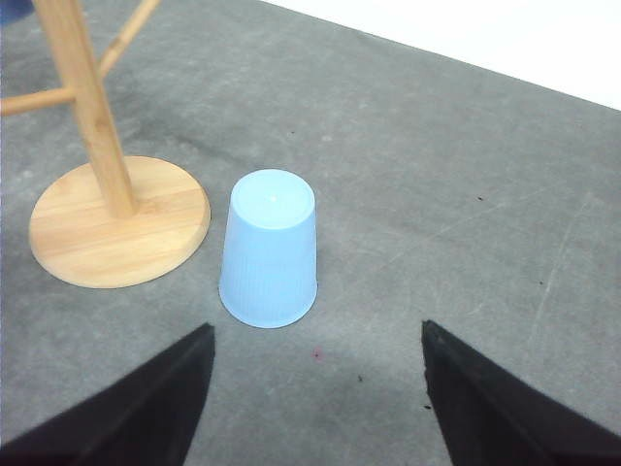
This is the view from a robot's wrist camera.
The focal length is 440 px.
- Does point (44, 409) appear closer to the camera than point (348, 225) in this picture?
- yes
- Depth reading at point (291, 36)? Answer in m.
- 0.660 m, roughly.
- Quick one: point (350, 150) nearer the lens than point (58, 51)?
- no
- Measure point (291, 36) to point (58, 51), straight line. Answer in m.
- I get 0.455 m.
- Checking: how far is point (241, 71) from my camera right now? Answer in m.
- It's 0.585 m away.
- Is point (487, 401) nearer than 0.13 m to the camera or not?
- yes
